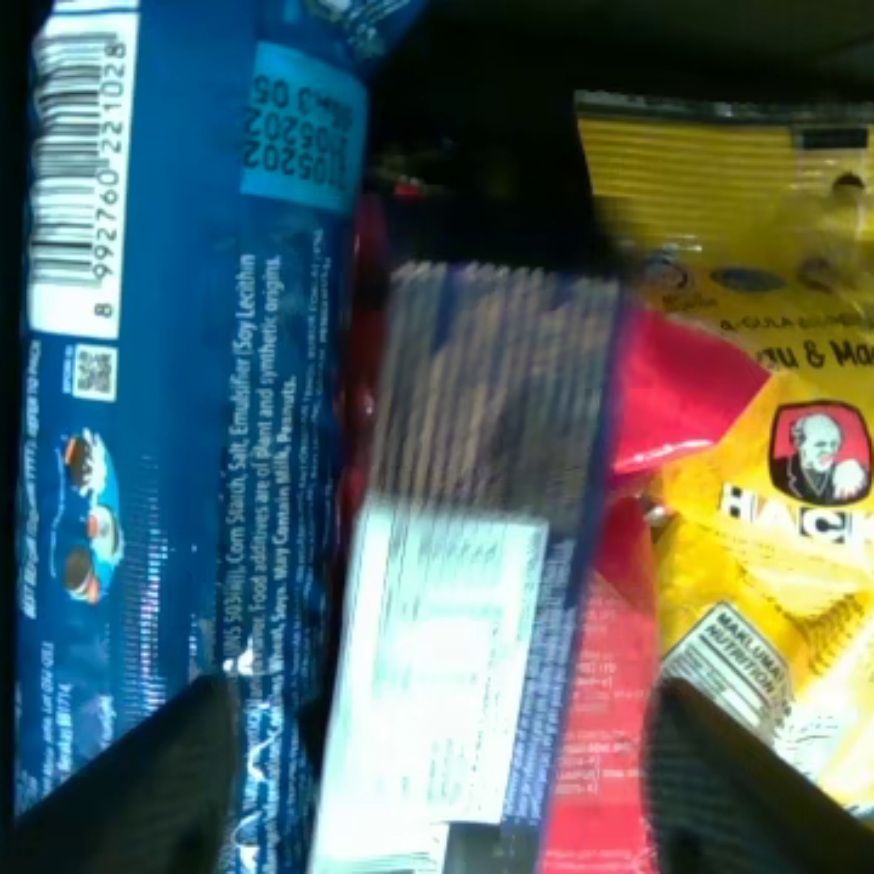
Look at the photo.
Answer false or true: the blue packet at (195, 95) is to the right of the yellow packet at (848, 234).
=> false
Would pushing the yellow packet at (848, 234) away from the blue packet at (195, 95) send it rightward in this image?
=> yes
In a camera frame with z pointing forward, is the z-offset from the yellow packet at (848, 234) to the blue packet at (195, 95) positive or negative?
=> negative
